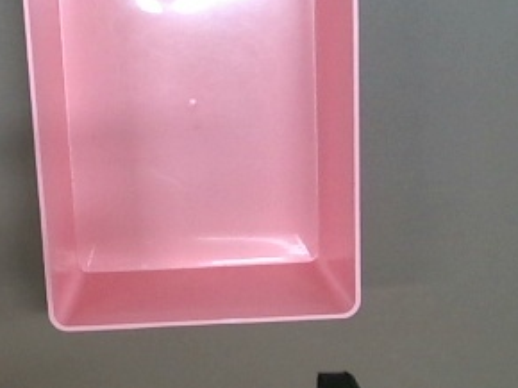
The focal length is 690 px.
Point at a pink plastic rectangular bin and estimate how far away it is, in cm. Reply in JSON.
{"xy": [193, 20], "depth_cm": 59.6}
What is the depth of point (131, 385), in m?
0.65
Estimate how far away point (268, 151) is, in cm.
61.4
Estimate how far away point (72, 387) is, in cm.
65.4
